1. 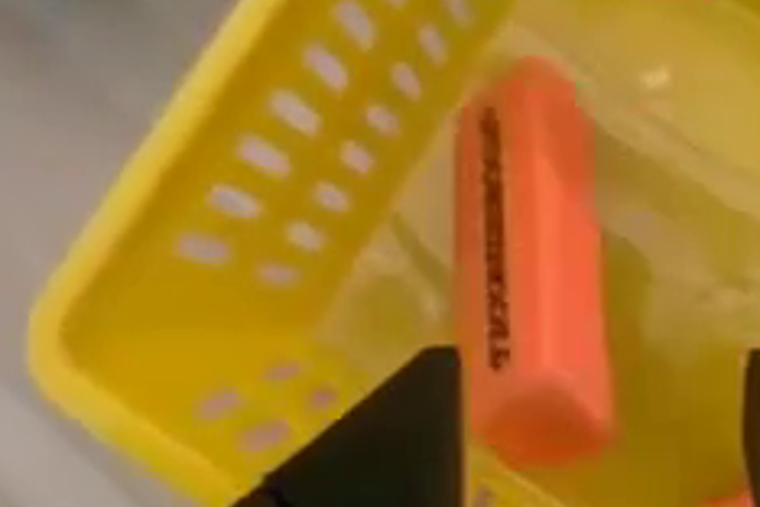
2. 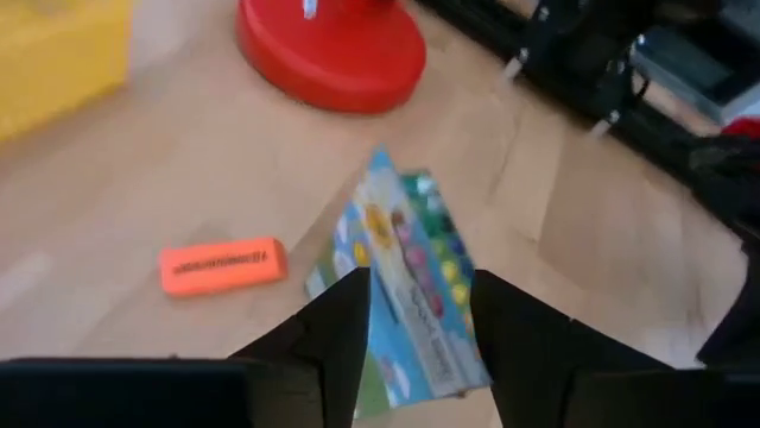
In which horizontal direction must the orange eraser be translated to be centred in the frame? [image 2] right
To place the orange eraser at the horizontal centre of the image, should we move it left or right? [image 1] left
